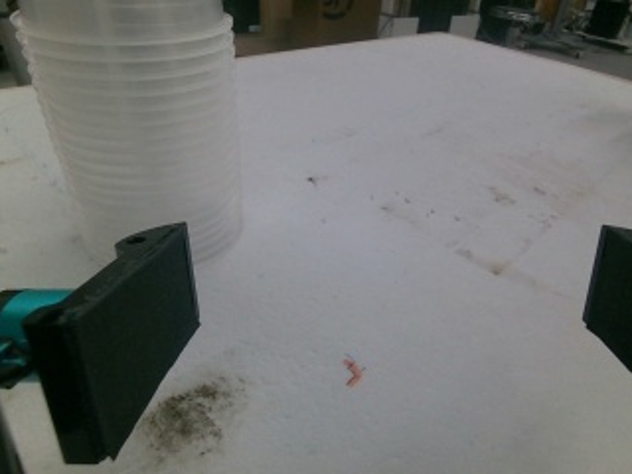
Input: i need the depth for the tiny red scrap near column 354, row 374
Give it in metres. Digits only.
Output: 0.152
Input: Camera distance of the dark dusty stain near column 190, row 415 (metres)? Digits only.
Output: 0.138
Input: Does the surface at column 204, row 137 appear deeper in the image than the surface at column 437, row 275?
Output: no
Input: Taking 5.8 metres as the threshold, is the surface at column 611, row 34 beyond it from the camera?
Output: no
Input: camera distance: the surface at column 631, row 26 less than the surface at column 174, row 46?
Output: no
Input: In terms of distance to the camera, which is greater: the surface at column 366, row 133 or the surface at column 99, row 267?
Output: surface at column 366, row 133
Input: Could you work out the distance between the tiny red scrap near column 354, row 374 and the dark dusty stain near column 190, row 415 (metres)? Digits only.
Output: 0.055
